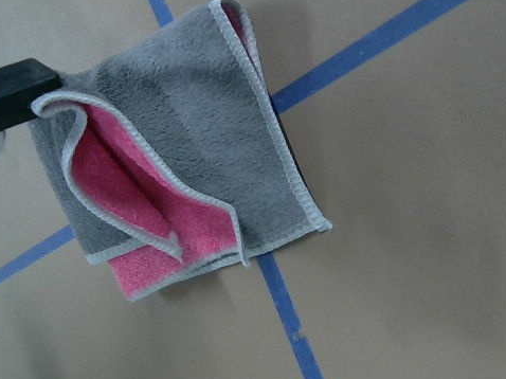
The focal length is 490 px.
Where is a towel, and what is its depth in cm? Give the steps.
Location: (174, 176)
Edges: (129, 49), (218, 268)
Span in pixels = sqrt((218 - 129)**2 + (268 - 49)**2) = 236 px
Actual span ~ 12.1 cm
Distance from the camera = focal length * actual span / span in pixels = 490 * 12.1 / 236 = 25.1 cm
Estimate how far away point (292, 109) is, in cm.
22.9
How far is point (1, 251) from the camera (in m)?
0.375
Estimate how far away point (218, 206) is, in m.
0.240
